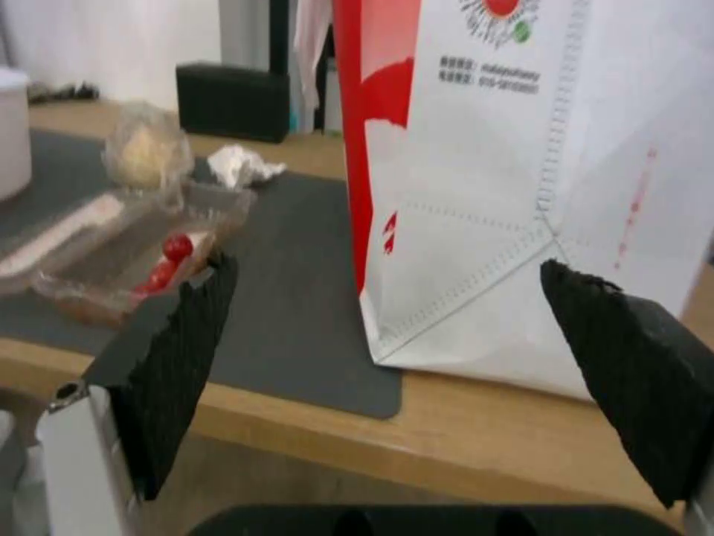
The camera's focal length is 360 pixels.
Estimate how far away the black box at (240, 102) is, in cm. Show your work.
Actual span ≈ 21.4 cm
Edges: (177, 95), (289, 108)
Apparent span = √((289 − 177)² + (108 − 95)²) = 113 px
Depth = focal length × actual span ÷ apparent span = 360 × 21.4 ÷ 113 = 68.2 cm
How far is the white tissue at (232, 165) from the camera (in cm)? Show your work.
Actual span ≈ 8.9 cm
Edges: (209, 156), (267, 180)
Apparent span = √((267 − 209)² + (180 − 156)²) = 63 px
Depth = focal length × actual span ÷ apparent span = 360 × 8.9 ÷ 63 = 50.9 cm
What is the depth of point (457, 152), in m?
0.22
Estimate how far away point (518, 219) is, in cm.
22.4
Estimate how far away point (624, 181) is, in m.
0.21
